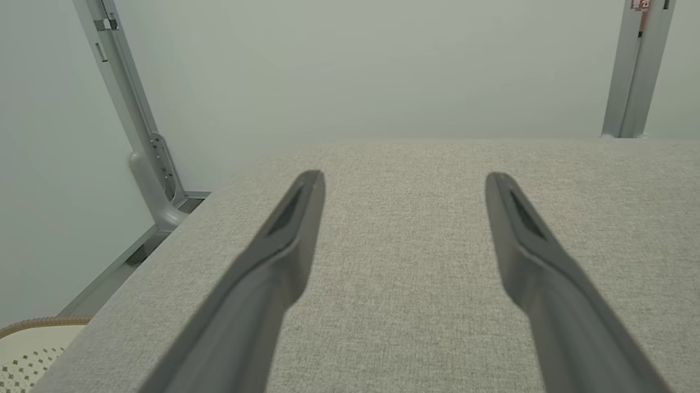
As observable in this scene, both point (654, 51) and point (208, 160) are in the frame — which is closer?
point (654, 51)

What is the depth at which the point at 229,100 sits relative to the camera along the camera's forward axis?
860 millimetres

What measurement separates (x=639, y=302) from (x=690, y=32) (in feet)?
2.009

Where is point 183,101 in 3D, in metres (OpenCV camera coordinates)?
(-0.359, -0.207, 0.888)

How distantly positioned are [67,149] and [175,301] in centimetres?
54.6

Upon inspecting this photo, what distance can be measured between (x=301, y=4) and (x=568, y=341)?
761 mm

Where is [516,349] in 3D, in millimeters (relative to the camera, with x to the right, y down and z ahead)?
(97, 89, 232)

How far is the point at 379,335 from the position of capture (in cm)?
25.6

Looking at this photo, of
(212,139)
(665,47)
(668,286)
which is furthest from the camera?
(212,139)

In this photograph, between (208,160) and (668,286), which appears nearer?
(668,286)

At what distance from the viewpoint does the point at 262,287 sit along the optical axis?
7.8 cm

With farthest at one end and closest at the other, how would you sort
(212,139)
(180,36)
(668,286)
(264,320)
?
(212,139), (180,36), (668,286), (264,320)

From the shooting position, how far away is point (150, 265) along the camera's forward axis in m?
0.368

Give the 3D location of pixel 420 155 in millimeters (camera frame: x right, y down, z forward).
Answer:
(80, -46, 446)

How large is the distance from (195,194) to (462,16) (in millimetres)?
746

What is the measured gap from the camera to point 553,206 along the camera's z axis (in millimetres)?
328

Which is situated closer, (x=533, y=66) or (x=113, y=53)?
(x=533, y=66)

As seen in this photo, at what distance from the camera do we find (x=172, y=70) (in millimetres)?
852

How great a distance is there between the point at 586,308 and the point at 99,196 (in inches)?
33.90

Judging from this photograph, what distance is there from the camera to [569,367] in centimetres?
6.4

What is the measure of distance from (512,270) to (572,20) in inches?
27.83

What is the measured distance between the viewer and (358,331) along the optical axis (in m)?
0.261

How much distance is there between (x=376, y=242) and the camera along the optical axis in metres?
0.326
